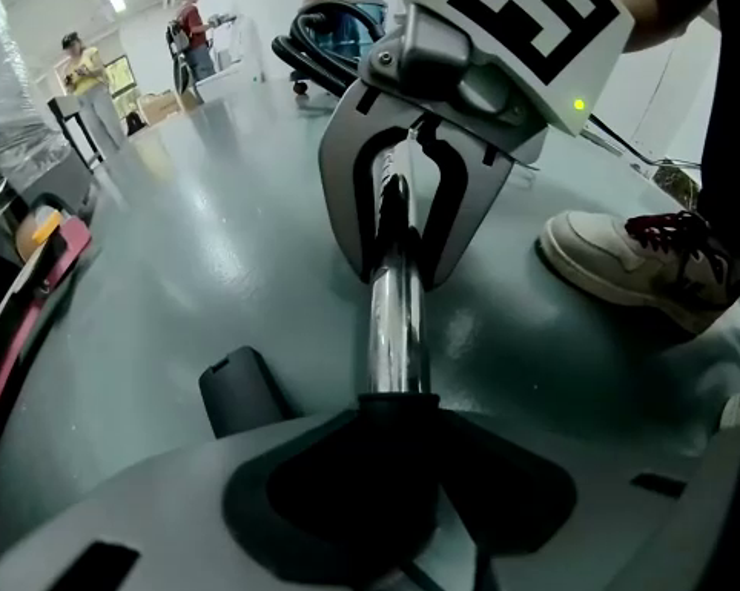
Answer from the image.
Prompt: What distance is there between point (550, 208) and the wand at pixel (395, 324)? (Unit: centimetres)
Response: 31.6 centimetres

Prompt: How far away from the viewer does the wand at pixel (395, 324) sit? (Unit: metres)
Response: 0.122 metres

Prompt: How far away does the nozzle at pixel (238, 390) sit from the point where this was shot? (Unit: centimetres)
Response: 13.4 centimetres

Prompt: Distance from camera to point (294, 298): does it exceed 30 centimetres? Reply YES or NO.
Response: NO

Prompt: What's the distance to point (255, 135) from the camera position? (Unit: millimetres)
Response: 479 millimetres

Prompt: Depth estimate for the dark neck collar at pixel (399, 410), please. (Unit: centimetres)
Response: 9.2 centimetres

